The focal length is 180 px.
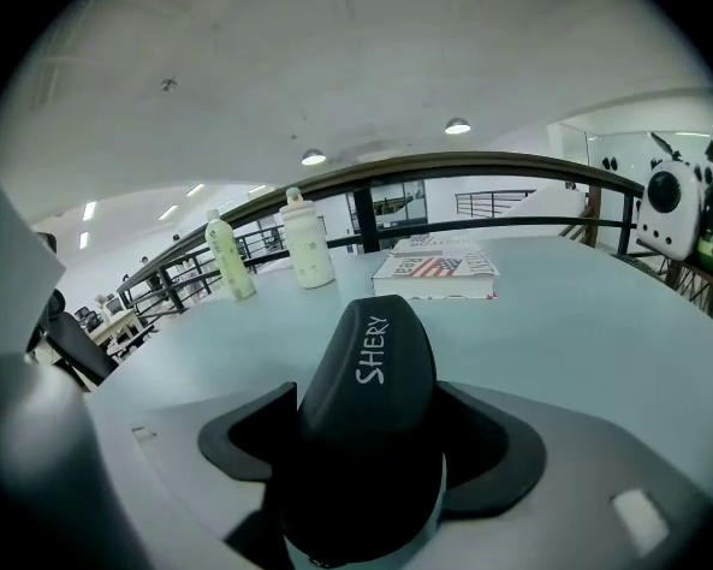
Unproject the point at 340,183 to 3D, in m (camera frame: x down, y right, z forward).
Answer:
(-0.337, -0.053, 0.559)

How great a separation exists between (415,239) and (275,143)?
509.4 cm

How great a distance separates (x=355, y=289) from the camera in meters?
0.318

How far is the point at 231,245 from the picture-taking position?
0.376 m

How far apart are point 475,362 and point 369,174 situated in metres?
0.584

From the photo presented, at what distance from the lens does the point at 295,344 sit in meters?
0.204

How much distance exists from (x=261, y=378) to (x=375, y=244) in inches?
21.94

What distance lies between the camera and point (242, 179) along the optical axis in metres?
3.533

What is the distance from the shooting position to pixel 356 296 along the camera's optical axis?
29.0 cm

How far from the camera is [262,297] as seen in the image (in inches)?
15.34

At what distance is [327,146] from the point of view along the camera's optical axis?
185.84 inches

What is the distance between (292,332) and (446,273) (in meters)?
0.217

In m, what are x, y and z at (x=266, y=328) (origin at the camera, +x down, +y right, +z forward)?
(0.065, -0.137, 0.255)

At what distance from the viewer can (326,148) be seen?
4830 millimetres

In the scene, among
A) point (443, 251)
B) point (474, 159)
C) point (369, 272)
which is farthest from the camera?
point (474, 159)

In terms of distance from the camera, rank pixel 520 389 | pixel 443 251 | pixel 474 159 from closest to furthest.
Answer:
pixel 520 389 → pixel 443 251 → pixel 474 159

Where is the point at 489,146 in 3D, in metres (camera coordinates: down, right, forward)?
(-3.639, 3.377, 3.365)

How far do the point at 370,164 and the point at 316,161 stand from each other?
4.009 metres

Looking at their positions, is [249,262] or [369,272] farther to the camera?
[249,262]

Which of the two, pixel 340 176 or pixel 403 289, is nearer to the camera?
pixel 403 289

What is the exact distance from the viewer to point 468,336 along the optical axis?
154 mm

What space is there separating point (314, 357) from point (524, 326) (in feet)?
0.727

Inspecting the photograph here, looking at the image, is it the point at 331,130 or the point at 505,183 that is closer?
the point at 505,183
